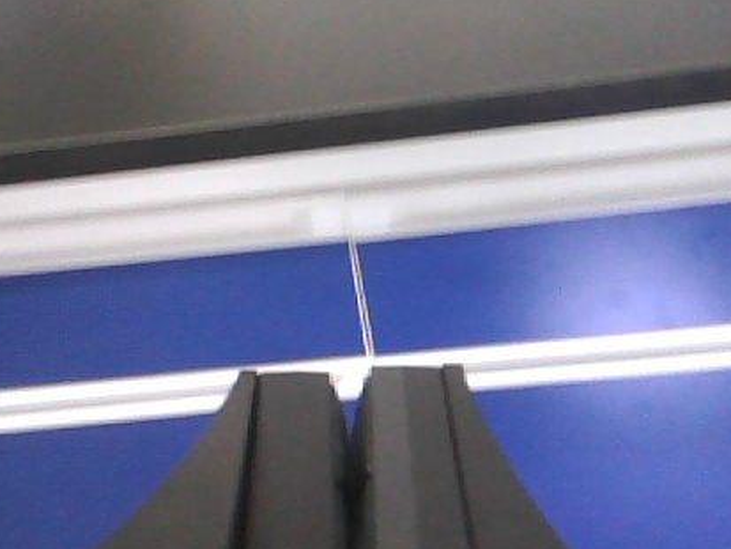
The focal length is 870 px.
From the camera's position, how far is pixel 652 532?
2.337 feet

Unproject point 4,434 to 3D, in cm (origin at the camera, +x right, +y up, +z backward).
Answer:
(-25.7, -11.4, -62.6)

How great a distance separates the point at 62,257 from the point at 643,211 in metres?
0.34

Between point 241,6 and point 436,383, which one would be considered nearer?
point 436,383

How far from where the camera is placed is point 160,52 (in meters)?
0.51

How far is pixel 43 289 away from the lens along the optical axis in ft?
1.78

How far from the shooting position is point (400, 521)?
8.9cm

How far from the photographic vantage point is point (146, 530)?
0.08m

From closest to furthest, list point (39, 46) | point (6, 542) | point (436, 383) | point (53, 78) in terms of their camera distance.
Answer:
point (436, 383), point (53, 78), point (39, 46), point (6, 542)

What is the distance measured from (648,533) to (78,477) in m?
0.44

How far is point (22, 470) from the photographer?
2.133 ft

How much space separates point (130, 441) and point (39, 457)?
7.1cm

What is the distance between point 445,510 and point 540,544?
0.41 inches

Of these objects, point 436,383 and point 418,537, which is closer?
point 418,537

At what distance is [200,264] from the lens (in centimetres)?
53.2

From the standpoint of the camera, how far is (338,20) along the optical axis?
1.670ft

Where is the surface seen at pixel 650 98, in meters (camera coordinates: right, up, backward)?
(0.142, 0.087, -0.429)

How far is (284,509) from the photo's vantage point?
9.4 centimetres

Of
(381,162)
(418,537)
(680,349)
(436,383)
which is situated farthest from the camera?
(680,349)

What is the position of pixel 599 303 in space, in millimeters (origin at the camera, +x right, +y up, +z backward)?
(147, -18, -554)

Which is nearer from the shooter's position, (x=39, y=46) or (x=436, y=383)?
(x=436, y=383)

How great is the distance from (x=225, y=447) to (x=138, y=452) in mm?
569

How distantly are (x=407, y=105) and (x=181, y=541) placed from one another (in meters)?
0.36
